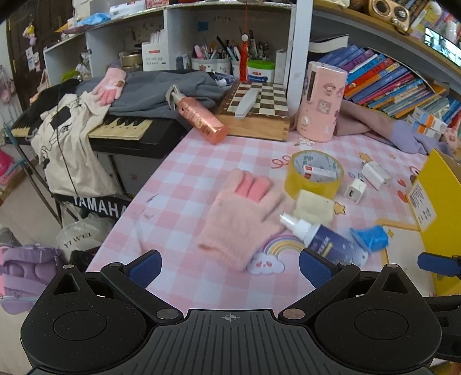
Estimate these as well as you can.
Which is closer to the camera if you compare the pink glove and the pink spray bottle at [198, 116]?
pink glove
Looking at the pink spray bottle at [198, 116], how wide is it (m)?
0.041
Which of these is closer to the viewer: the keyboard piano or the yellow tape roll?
yellow tape roll
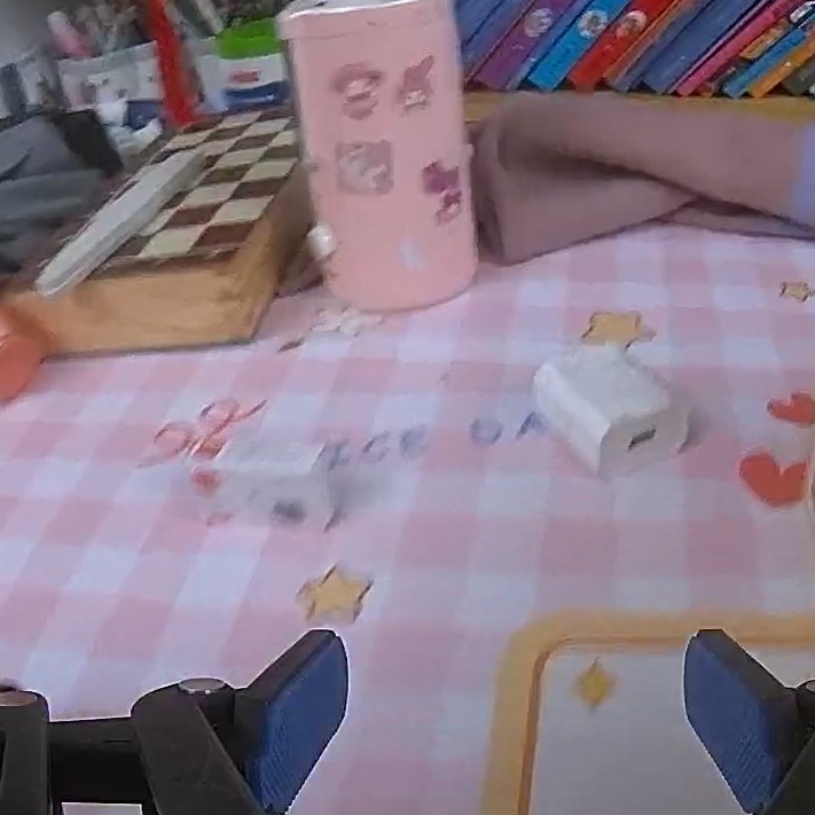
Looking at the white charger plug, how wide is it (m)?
0.060
